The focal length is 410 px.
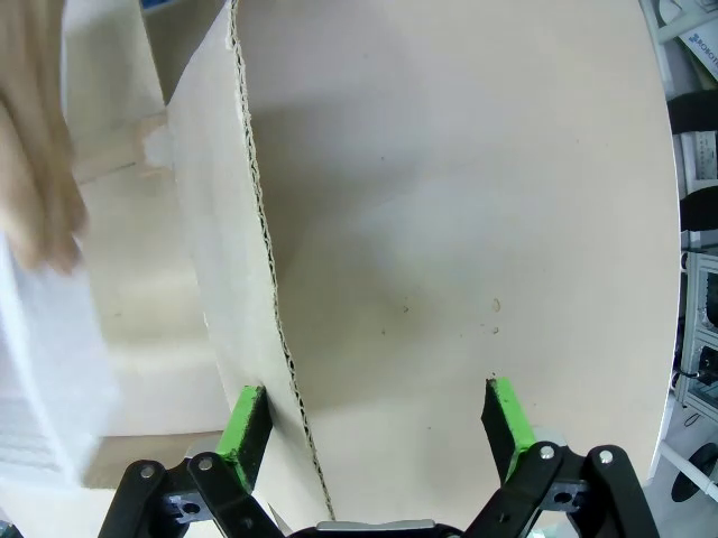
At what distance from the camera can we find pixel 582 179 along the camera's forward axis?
0.313 metres

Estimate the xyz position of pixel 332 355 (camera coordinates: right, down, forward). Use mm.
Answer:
(-26, 65, 331)

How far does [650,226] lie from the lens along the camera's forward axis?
323 mm

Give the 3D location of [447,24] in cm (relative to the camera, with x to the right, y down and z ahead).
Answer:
(6.8, -21.0, 28.8)

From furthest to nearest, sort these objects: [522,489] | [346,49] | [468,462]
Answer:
1. [468,462]
2. [346,49]
3. [522,489]

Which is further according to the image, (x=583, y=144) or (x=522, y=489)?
(x=583, y=144)

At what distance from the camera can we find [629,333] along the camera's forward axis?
0.339m

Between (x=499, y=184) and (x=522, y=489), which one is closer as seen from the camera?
(x=522, y=489)

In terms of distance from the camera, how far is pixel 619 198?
31.7cm

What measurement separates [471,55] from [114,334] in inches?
15.44

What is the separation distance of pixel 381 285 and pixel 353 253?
0.033 m

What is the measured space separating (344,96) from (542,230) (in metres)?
0.195

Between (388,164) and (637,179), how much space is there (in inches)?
9.35

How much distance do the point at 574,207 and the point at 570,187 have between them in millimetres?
18

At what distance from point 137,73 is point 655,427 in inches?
22.67

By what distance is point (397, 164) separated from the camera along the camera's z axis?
307 mm

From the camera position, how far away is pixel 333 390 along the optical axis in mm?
337

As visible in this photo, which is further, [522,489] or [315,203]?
[315,203]

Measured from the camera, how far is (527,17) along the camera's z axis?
28.7cm

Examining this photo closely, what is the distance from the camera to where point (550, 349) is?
13.26 inches

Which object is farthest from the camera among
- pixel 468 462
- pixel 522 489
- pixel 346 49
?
pixel 468 462

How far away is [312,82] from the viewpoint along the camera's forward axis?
0.964ft

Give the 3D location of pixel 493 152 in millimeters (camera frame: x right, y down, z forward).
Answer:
(104, -101, 308)
